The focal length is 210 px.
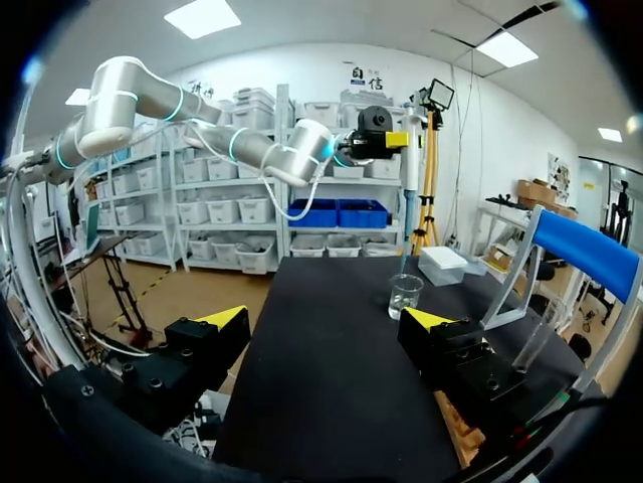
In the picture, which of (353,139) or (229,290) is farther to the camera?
(229,290)

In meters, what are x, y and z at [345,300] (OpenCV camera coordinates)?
(0.044, 0.150, 0.475)

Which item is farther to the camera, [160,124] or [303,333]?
[160,124]

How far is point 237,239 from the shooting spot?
2066mm

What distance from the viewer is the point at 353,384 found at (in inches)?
10.22

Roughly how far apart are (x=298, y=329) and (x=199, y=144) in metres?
0.595

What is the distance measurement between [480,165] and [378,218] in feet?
6.107

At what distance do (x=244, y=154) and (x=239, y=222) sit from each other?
1506 millimetres

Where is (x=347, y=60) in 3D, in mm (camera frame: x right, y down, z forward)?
(239, -1970, 1790)

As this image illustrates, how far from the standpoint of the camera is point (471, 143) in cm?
208.1

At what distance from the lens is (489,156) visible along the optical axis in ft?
6.963

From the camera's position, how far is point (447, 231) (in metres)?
2.423

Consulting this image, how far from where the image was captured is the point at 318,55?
176.8 centimetres

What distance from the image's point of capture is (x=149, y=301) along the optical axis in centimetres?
139.3

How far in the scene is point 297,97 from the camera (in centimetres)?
194.2

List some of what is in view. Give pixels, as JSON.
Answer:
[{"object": "beaker", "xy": [404, 294]}, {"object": "tube", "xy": [532, 345]}]

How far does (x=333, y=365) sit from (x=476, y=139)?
3030 mm

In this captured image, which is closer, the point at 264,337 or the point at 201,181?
the point at 264,337
